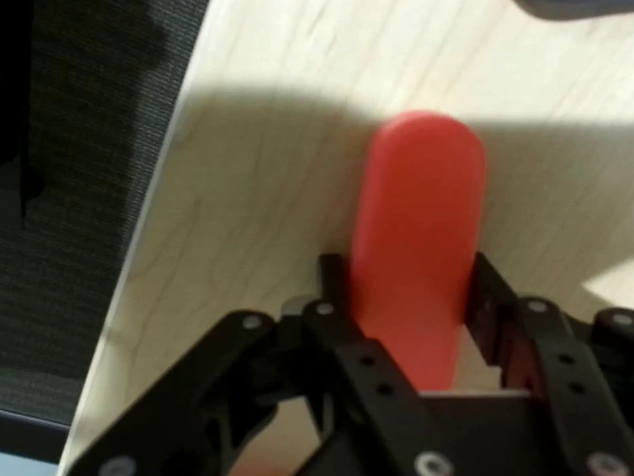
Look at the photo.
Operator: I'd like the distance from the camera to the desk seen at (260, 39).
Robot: 14.0 centimetres or so.
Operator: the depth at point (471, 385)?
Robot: 19.8 centimetres or so.
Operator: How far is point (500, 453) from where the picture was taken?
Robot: Depth: 8.2 centimetres.
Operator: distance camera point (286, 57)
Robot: Somewhere near 14.3 centimetres.
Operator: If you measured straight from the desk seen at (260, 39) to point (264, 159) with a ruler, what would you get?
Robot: It's about 3.5 centimetres.
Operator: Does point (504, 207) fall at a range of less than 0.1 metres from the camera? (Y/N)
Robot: N
